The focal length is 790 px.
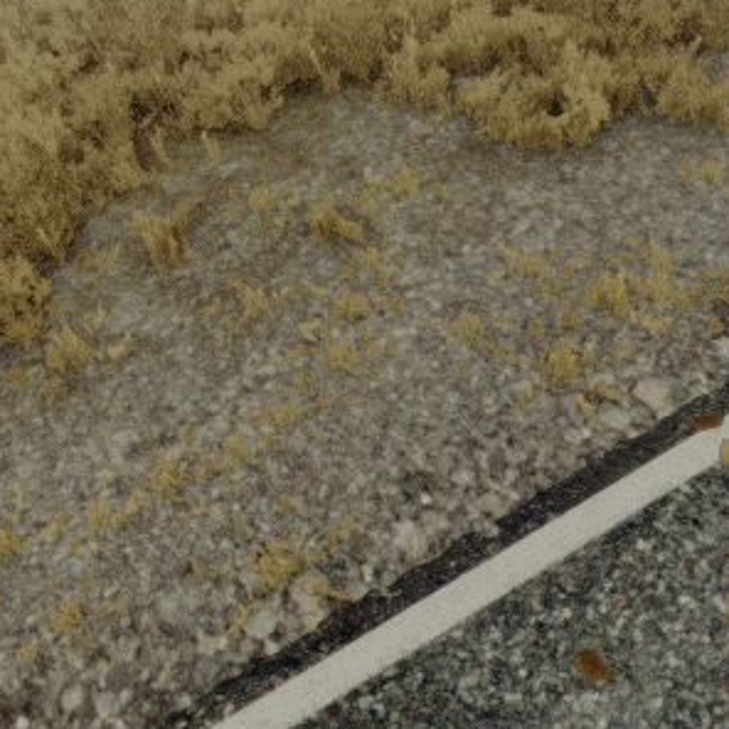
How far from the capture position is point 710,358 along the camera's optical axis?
4.16 m

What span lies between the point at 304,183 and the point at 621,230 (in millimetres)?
2097

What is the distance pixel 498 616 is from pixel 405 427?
1.11m

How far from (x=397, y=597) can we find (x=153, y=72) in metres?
4.52

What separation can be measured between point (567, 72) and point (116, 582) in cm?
427

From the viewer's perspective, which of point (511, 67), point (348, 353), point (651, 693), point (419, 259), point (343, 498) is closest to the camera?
point (651, 693)

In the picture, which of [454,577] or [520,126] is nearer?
[454,577]

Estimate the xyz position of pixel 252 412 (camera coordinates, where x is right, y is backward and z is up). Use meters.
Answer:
(-0.60, -4.22, -0.24)

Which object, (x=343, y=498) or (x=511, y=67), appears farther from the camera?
(x=511, y=67)

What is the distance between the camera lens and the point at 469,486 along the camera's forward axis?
12.7 ft

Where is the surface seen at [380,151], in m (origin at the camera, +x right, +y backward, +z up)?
(0.11, -5.42, 1.50)

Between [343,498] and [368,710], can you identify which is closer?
[368,710]

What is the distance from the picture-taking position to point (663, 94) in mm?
5233

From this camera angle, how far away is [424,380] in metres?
4.29

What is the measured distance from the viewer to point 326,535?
12.5 feet

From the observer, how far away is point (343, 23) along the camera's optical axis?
19.2 feet

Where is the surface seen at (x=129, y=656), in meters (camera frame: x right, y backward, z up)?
(-1.04, -3.58, -1.28)

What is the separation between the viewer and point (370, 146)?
547 centimetres

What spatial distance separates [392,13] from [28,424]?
13.7 feet

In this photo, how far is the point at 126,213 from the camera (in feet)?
17.5

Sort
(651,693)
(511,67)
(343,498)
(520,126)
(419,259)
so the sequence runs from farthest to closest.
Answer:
1. (511,67)
2. (520,126)
3. (419,259)
4. (343,498)
5. (651,693)

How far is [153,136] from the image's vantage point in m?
6.03

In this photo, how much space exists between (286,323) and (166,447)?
985 millimetres
